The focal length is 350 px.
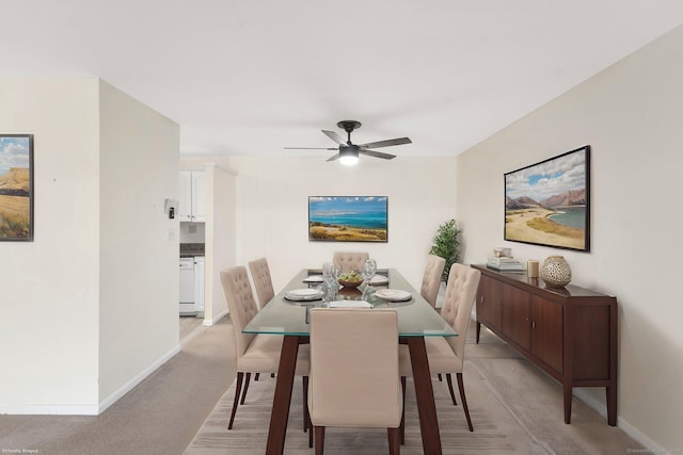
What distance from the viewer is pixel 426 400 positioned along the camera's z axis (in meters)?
1.93

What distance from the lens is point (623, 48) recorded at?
7.12 ft

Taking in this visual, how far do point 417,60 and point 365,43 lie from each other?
41 cm

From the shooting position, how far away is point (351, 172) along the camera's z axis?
218 inches

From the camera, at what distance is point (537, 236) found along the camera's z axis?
3277mm

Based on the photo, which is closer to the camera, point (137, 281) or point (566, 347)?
point (566, 347)

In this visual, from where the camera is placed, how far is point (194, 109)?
10.7ft

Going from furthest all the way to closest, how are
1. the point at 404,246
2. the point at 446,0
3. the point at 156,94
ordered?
1. the point at 404,246
2. the point at 156,94
3. the point at 446,0

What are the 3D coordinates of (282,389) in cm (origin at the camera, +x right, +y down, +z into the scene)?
(-34, 93, 198)

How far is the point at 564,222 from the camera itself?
2.88 metres

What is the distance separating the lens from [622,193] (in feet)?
7.61

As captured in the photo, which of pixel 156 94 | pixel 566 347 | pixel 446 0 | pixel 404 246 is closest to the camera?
pixel 446 0

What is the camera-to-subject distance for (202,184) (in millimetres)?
5027

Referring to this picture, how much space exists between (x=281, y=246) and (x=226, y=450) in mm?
3628

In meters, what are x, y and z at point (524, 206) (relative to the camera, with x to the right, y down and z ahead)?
(1.85, -0.22, 3.50)

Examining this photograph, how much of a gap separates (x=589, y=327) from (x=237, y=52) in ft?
9.64

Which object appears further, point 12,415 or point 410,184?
point 410,184

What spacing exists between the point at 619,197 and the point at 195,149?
16.2 ft

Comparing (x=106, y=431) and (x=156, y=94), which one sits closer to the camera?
(x=106, y=431)

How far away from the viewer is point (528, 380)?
9.94 ft

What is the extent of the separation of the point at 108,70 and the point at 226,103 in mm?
922

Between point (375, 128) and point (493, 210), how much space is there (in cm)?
180

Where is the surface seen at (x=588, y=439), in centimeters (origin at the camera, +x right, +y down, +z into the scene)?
(157, 135, 220)
